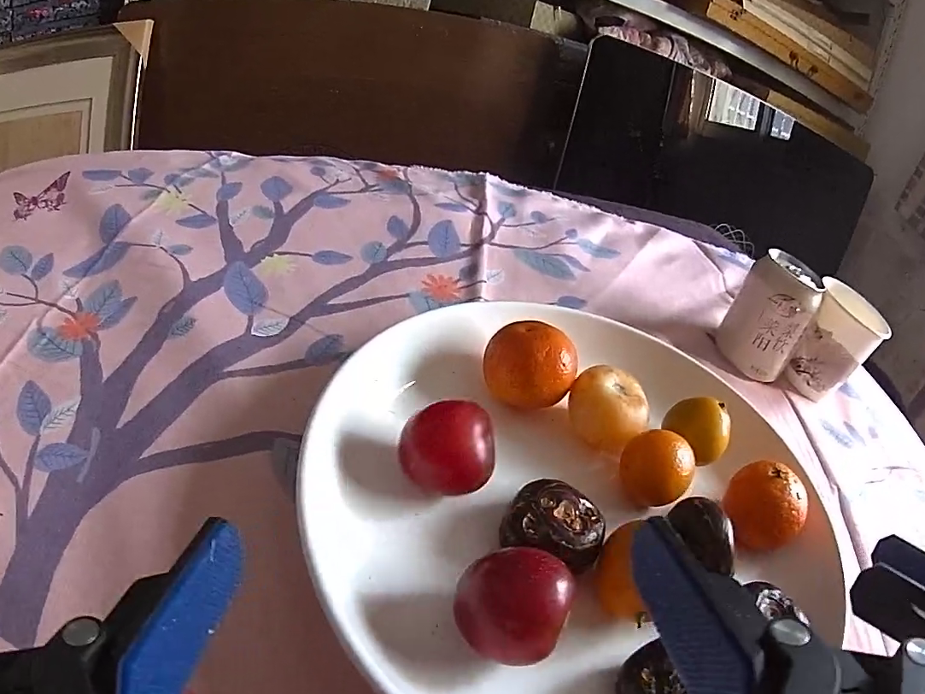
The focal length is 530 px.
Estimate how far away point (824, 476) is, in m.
0.286
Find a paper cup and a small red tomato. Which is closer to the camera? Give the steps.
Paper cup: pixel (848, 327), depth: about 30.3 cm
Small red tomato: pixel (449, 439), depth: about 19.9 cm
Compare the depths: 19.9 < 30.3
Closer to the camera: small red tomato
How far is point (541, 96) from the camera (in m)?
0.955
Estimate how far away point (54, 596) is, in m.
0.146
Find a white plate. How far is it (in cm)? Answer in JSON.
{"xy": [388, 551], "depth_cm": 19.0}
